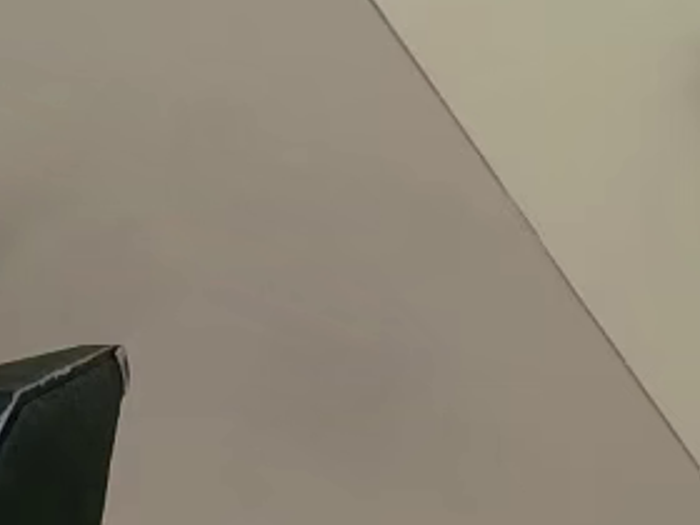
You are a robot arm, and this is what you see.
closer to camera: the point at (506, 301) or the point at (71, 463)? the point at (71, 463)
closer to camera: the point at (403, 118) or the point at (581, 411)? the point at (581, 411)
closer to camera: the point at (566, 298) or the point at (468, 136)? the point at (566, 298)
How far does the camera sit from the point at (421, 216)? 44.5 centimeters
Report the point-to-point distance between the point at (403, 118) and the point at (468, 136). 3.5 centimeters
What's the distance between the point at (506, 301) and the point at (71, 463)? 33.7 centimeters
Q: distance between the point at (421, 216) and the point at (566, 298)? 7.4 centimeters
